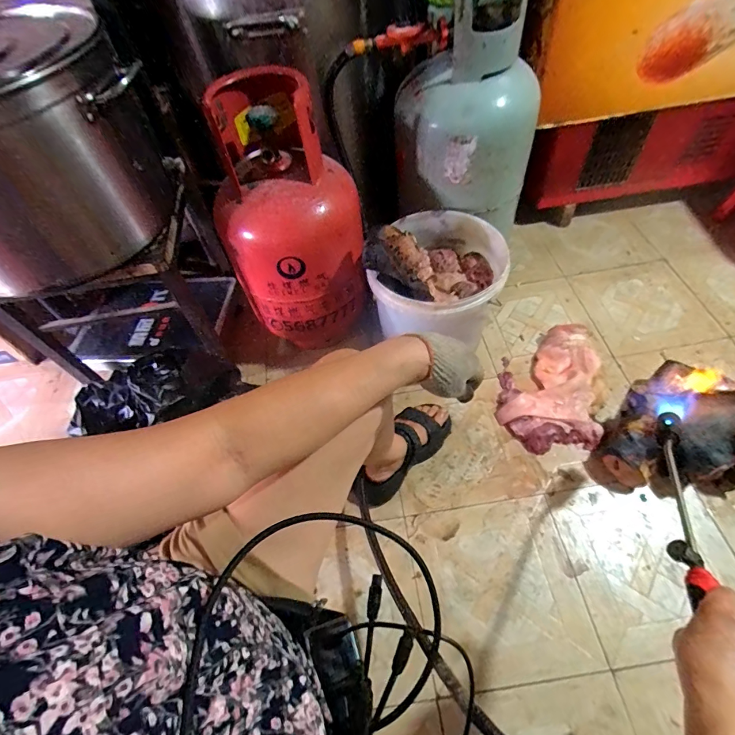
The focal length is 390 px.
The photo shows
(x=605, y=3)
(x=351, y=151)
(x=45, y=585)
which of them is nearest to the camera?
(x=45, y=585)

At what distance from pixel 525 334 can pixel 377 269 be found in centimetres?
53.9

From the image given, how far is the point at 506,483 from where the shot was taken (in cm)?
87.2

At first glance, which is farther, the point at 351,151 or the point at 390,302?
the point at 351,151

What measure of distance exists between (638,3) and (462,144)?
518 millimetres

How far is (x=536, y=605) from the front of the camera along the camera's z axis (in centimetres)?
74.2

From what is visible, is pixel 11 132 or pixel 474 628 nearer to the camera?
pixel 11 132

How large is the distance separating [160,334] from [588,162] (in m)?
1.395

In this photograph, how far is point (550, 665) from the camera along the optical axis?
69.2cm

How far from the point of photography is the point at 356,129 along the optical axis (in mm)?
1151

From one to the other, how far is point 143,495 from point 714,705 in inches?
18.57

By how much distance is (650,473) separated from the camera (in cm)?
82.5

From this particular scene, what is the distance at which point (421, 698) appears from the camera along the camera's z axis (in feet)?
2.219

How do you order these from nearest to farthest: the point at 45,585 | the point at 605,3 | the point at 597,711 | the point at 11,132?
1. the point at 45,585
2. the point at 11,132
3. the point at 597,711
4. the point at 605,3

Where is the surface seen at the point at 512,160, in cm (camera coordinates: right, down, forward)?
(33.4, -47.7, 91.0)

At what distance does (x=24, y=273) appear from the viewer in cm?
67.6

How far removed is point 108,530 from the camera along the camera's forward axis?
266 millimetres

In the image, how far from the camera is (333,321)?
100.8 centimetres

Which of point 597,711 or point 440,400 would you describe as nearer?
point 597,711

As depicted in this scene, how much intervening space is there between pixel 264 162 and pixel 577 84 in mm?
834

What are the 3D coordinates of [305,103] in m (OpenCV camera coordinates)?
(-0.113, -0.477, 0.712)

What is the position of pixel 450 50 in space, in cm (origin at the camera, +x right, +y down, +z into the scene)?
(17.2, -65.2, 81.4)

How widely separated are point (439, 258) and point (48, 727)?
95.0cm
